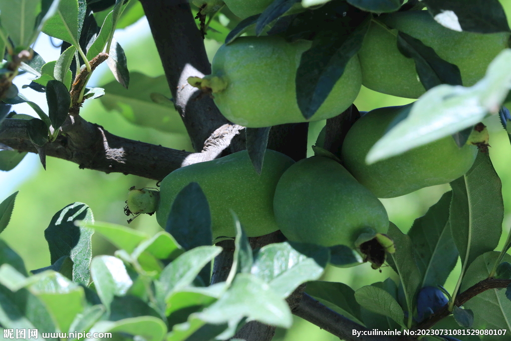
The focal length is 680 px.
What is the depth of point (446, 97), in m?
0.33
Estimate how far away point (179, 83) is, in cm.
70.0
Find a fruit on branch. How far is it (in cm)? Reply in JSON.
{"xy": [269, 83], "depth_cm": 41.6}
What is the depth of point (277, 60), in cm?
42.0
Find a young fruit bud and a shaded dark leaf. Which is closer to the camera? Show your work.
Young fruit bud: pixel (142, 200), depth ≈ 50.4 cm
Shaded dark leaf: pixel (428, 63), depth ≈ 40.7 cm
Comparison: 40.7 < 50.4
Closer: shaded dark leaf
